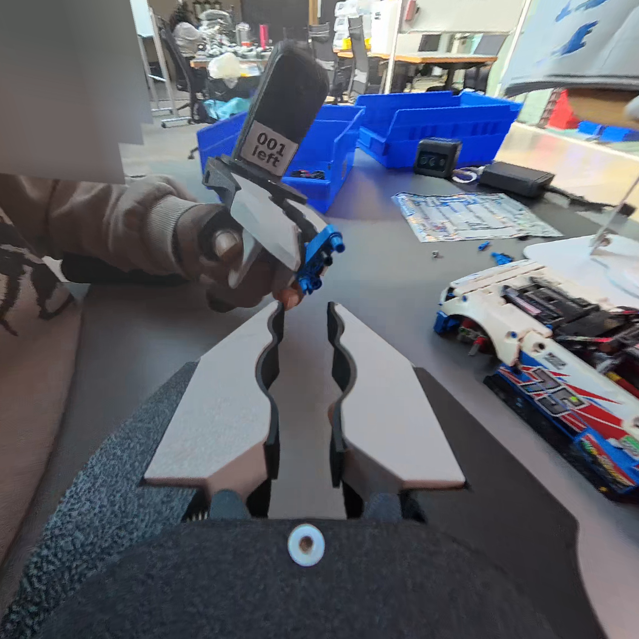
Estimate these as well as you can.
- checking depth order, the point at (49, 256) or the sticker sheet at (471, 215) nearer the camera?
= point at (49, 256)
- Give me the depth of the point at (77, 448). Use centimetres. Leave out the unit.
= 19.6
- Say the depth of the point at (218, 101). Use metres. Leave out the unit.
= 2.301
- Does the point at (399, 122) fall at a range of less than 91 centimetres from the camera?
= yes
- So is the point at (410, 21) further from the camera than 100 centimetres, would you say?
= yes
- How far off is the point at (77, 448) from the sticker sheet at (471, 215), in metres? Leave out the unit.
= 0.555
